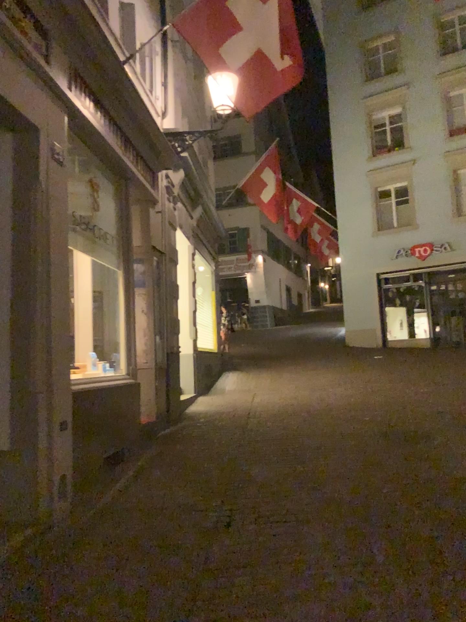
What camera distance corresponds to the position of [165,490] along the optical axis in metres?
4.48

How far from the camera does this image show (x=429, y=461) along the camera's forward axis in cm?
487

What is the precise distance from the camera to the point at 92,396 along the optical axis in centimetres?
473

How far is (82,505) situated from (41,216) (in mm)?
2322

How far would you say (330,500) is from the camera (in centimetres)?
408

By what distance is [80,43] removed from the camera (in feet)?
14.7

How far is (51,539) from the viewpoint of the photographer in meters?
3.53

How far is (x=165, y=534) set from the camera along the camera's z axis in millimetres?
3650

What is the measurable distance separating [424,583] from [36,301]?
3214mm

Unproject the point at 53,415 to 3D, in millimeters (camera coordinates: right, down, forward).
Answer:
(-1356, 844, 3922)

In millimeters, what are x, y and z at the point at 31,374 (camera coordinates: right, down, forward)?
(-1512, 527, 3896)

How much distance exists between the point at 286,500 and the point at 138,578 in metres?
1.48

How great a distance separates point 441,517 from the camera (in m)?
3.68

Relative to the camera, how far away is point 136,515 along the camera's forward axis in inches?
157

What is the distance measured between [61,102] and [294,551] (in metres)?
3.87

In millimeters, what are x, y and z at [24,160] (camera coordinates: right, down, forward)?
(-1635, -1132, 4066)
